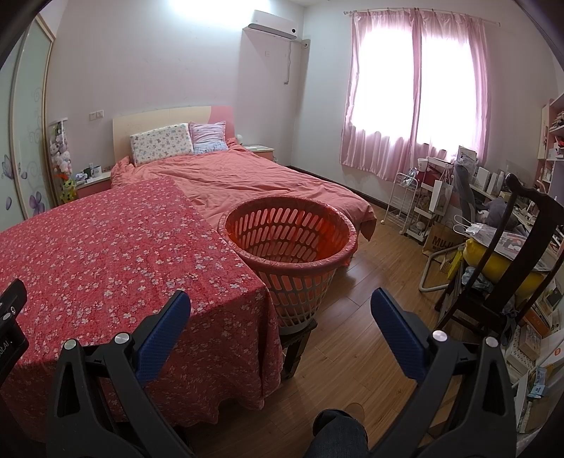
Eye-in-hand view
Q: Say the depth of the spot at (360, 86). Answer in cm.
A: 213.2
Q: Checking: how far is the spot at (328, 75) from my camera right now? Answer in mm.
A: 2437
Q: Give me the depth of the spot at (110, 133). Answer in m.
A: 1.602
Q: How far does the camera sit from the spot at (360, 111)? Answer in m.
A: 2.267
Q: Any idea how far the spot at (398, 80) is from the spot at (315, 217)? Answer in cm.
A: 233.4
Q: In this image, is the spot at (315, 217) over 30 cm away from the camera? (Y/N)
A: Y
